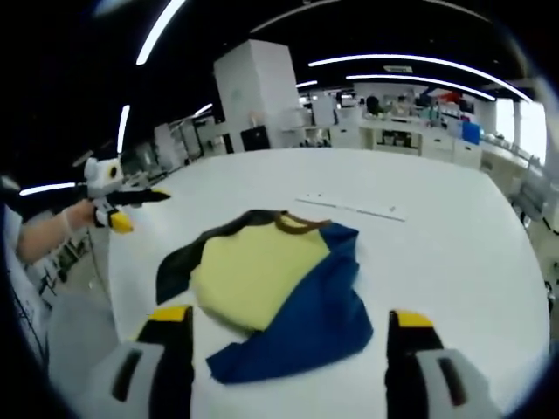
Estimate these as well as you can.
the spot at [260, 183] range from camera: 0.68 m
distance camera to the spot at [283, 257]: 0.32 m
the spot at [265, 226] depth estimate: 0.42 m
the spot at [417, 116] camera distance: 3.69 m
